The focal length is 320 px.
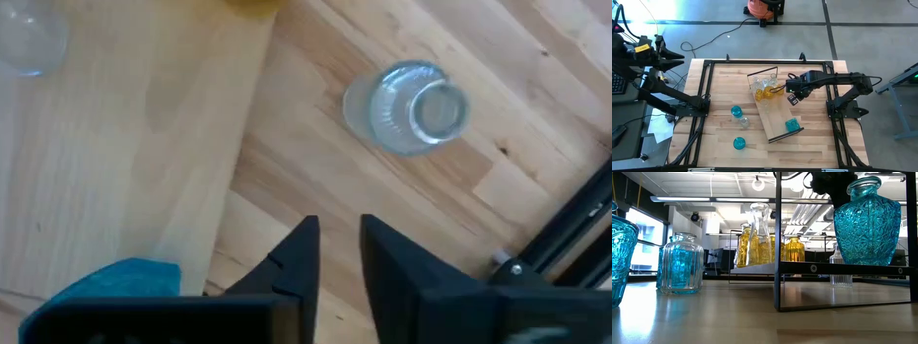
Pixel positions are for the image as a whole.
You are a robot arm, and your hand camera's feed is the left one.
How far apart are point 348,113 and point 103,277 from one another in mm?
217

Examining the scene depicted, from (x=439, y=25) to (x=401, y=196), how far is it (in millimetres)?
153

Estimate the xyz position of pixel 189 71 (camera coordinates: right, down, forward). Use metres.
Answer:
(-0.082, -0.071, 0.225)

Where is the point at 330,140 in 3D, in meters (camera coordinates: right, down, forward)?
(0.021, -0.028, 0.287)

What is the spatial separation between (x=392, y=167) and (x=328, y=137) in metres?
0.066

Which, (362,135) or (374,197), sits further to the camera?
(374,197)

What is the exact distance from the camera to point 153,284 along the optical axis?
0.716ft

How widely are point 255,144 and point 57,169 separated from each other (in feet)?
0.492

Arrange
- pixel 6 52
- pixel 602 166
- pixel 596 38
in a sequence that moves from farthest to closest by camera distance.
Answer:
pixel 602 166, pixel 596 38, pixel 6 52

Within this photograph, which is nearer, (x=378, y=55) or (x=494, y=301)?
(x=494, y=301)

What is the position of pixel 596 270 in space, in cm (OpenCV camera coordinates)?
(29.5, 10.1, 31.8)

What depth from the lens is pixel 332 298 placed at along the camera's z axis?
0.326 m

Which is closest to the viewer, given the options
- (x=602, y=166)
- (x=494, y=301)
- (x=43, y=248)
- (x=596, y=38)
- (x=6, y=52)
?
(x=494, y=301)

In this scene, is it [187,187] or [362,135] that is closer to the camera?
[187,187]

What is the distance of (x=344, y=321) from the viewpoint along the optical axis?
33.3 cm

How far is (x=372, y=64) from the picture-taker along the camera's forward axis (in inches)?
10.78

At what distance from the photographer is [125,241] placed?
9.95 inches

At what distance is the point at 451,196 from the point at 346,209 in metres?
0.102

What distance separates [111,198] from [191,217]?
0.062m

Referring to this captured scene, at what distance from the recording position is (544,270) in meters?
0.316

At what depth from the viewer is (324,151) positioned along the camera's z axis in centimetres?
28.9

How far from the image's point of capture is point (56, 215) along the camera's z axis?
0.805ft

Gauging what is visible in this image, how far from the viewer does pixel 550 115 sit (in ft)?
0.956
